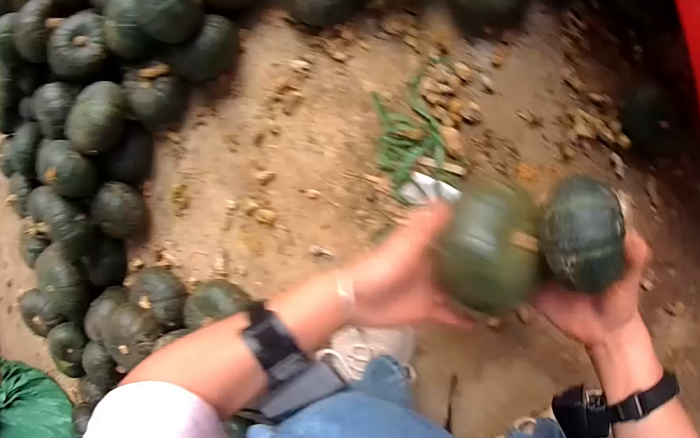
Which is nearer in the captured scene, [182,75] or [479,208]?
[479,208]

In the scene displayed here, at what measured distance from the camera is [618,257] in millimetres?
222

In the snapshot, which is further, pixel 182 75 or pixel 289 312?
pixel 182 75

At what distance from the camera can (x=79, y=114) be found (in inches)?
18.83

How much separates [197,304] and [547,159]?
0.51 meters

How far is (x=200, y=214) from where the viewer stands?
1.971 feet

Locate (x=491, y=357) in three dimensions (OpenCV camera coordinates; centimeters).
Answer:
(18.7, 19.4, 51.3)

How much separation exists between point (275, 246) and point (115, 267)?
1.023 feet

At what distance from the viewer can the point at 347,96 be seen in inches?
20.56

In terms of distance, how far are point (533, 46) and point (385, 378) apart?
443mm

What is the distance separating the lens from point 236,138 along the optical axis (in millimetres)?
573

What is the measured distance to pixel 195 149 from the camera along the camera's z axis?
59.0cm

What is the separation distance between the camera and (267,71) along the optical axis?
0.55 m

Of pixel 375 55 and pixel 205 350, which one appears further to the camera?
pixel 375 55

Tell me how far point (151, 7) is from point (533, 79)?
48.6 centimetres

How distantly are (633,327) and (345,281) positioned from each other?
0.25m

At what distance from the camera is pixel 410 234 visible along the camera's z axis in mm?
309

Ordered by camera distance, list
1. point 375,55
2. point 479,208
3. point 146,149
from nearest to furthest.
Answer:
point 479,208 → point 375,55 → point 146,149

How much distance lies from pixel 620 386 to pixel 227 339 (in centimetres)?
33.0

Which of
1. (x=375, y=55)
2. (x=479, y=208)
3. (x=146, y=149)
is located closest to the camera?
(x=479, y=208)

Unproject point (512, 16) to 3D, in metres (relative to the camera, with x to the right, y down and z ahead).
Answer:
(0.198, -0.244, 0.426)

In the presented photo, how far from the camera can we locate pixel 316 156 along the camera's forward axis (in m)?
0.55

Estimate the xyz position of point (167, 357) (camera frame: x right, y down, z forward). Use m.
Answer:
(-0.145, 0.113, 0.290)
